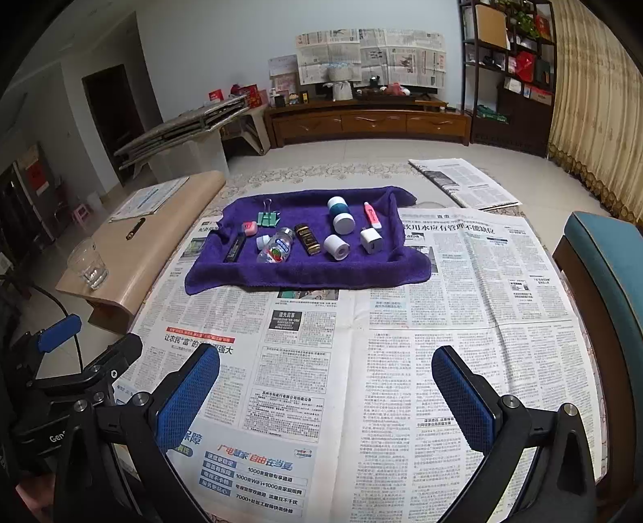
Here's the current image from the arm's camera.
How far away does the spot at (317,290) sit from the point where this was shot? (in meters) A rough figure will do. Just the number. 0.36
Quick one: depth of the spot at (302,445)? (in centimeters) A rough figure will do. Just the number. 21
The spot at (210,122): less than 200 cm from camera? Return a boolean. True
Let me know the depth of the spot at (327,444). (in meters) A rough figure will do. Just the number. 0.21
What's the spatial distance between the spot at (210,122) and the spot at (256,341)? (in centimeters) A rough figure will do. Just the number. 143
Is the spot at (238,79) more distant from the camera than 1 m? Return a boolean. True
